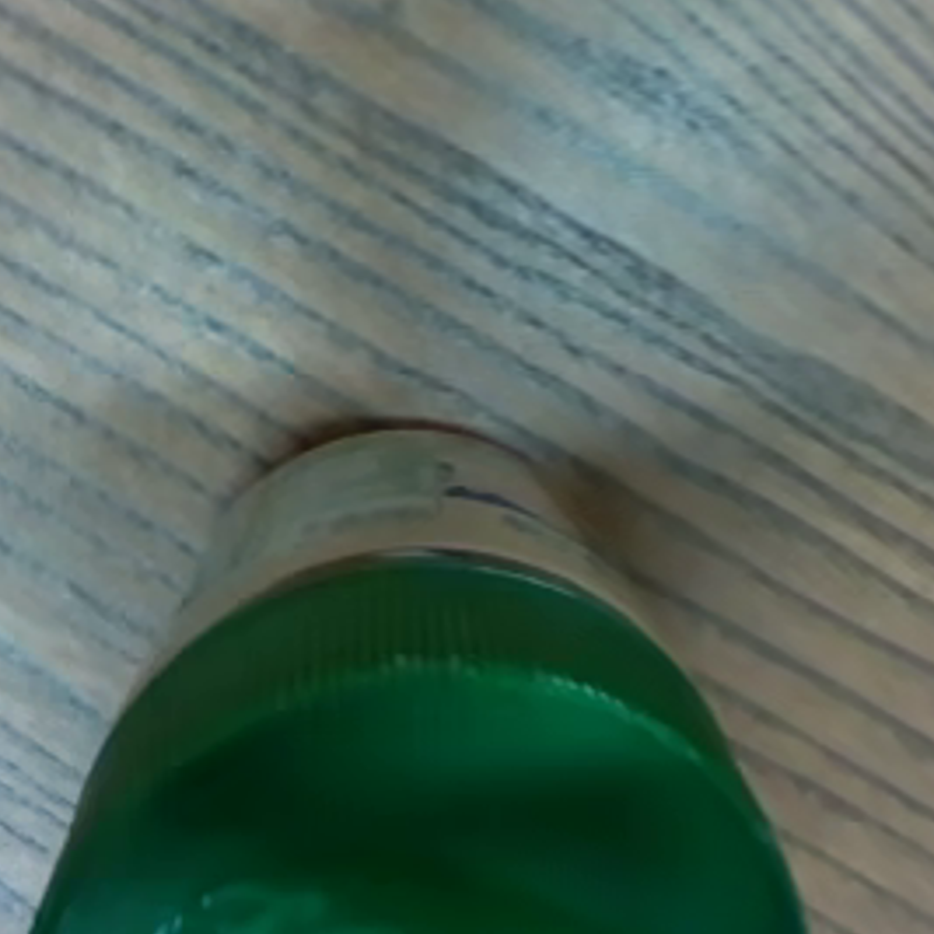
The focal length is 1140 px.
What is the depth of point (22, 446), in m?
0.165
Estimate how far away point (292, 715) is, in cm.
8.2
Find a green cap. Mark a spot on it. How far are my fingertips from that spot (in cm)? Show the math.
Where the fingertips would meet: at (506, 744), depth ≈ 9.5 cm
Green cap: at (414, 774), depth ≈ 8.1 cm
Ahead = object depth - fingertip depth = 8.1 - 9.5 = -1.4 cm
Right of the fingertips ≈ -0.7 cm
Down from the fingertips ≈ -0.3 cm
Straight-line distance = sqrt(ahead^2 + right^2 + down^2) = sqrt((-1.4)^2 + (-0.7)^2 + (-0.3)^2) = 1.6 cm
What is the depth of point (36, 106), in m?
0.159
